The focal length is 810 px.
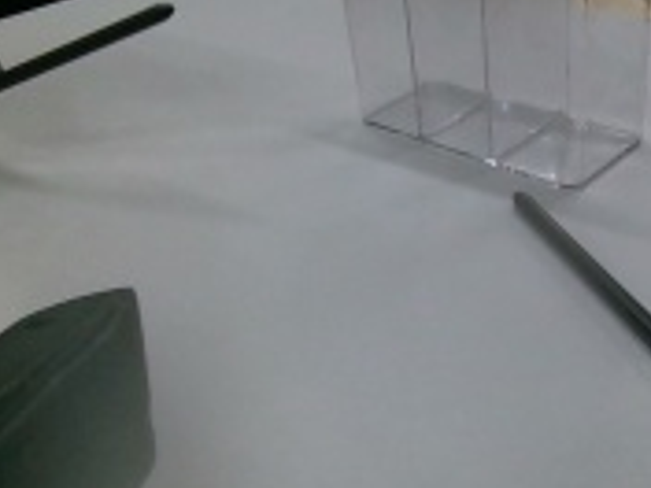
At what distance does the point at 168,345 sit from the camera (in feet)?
0.908

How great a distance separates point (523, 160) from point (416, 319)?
9.9 centimetres

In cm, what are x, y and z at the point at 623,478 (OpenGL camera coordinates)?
(7.6, -6.0, -19.5)

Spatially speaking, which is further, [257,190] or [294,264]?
[257,190]

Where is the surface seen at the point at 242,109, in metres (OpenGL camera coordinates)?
(-0.041, 0.070, -0.433)

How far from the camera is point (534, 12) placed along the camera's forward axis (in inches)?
11.24

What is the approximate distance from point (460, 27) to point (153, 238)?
0.148m

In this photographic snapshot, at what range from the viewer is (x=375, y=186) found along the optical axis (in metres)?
0.344

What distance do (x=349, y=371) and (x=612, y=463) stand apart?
0.085 m

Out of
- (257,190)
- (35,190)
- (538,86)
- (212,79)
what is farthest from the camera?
(212,79)

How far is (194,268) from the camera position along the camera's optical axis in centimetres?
31.4

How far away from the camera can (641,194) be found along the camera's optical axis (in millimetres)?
304

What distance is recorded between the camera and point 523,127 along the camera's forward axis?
0.316 m

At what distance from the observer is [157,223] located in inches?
13.60

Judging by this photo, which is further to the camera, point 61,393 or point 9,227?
point 9,227

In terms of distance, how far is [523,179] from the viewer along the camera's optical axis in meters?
0.328

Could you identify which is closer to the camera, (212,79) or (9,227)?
(9,227)

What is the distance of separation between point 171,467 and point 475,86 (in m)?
0.189

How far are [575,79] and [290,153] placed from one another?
0.143 metres

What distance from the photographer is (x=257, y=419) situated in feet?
0.787

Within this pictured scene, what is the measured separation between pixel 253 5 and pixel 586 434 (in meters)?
0.449

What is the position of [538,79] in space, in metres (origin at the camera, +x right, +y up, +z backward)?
(0.081, 0.063, -0.298)

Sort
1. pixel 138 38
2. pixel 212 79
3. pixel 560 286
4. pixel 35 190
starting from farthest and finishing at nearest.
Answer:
pixel 138 38, pixel 212 79, pixel 35 190, pixel 560 286
